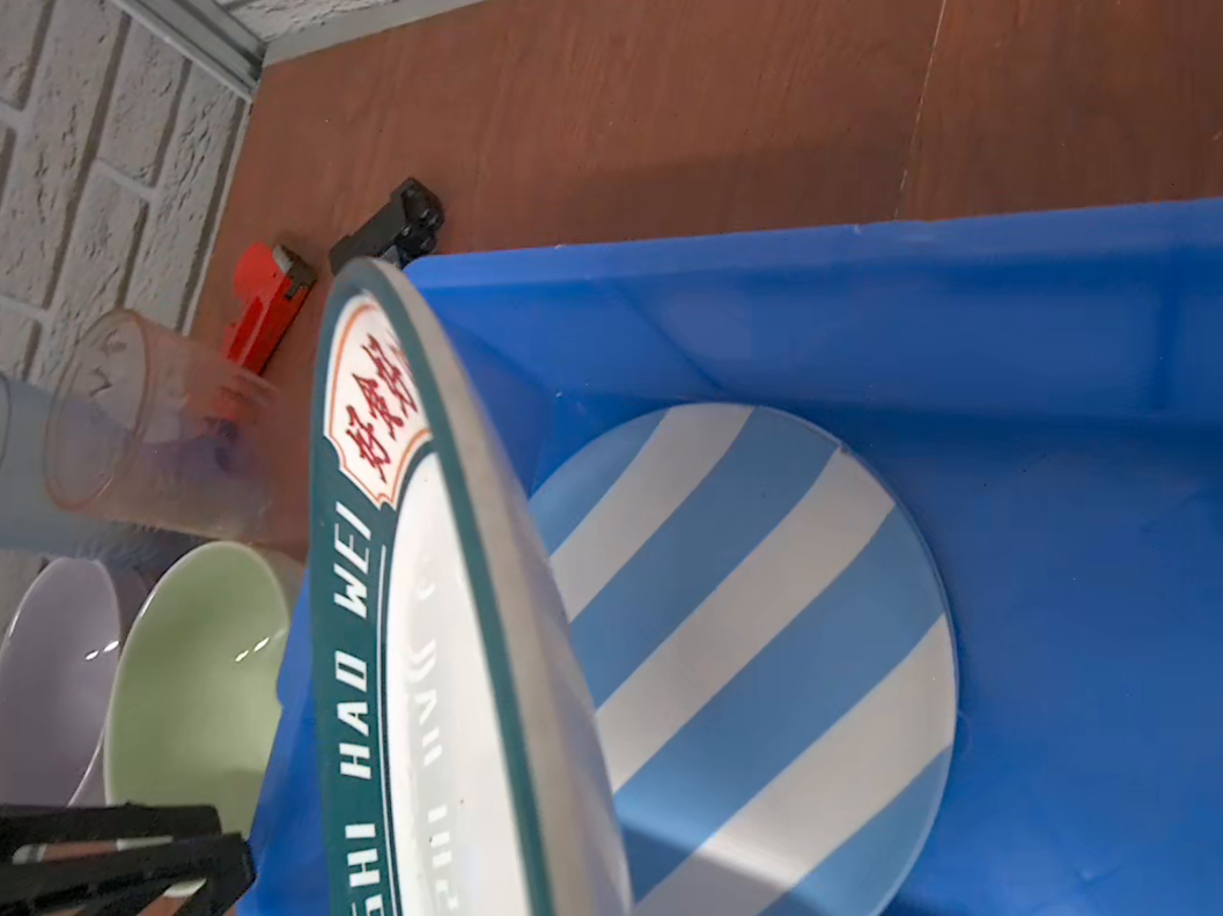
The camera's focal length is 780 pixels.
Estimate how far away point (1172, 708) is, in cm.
22.7
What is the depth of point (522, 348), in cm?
33.2
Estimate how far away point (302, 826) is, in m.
0.288
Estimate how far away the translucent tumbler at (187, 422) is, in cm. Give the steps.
True size ≈ 7.8 cm
Opposite edges: (169, 527), (201, 345)
Size in the image = √((201 - 169)² + (527 - 345)²) = 185 px
Distance from the camera = focal length × true size / size in the image = 780 × 7.8 / 185 = 32.9 cm
